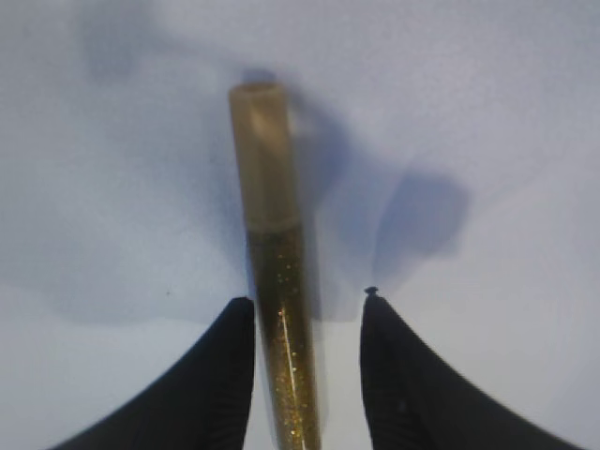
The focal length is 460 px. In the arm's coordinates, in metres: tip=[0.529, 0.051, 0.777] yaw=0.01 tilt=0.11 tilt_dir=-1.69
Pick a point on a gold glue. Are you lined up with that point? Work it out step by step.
Gold glue: at (274, 282)
Where the gripper would land: (309, 331)
Error right in the picture ≈ -0.009 m
Error up in the picture ≈ 0.016 m
Picture right, in the arm's axes = (cos(yaw), sin(yaw)) = (cos(0.01), sin(0.01)) = (1.000, 0.010)
Picture up, in the arm's axes = (-sin(yaw), cos(yaw)) = (-0.010, 1.000)
Move = error right · picture right + error up · picture up = -0.009 · (1.000, 0.010) + 0.016 · (-0.010, 1.000) = (-0.009, 0.016) m
Goal = tip + move = (0.529, 0.051) + (-0.009, 0.016) = (0.520, 0.067) m
Length of the move = √((-0.009)² + 0.016²) = 0.018 m
Lined up (within 0.02 m)? 0.018 < 0.02, so yes
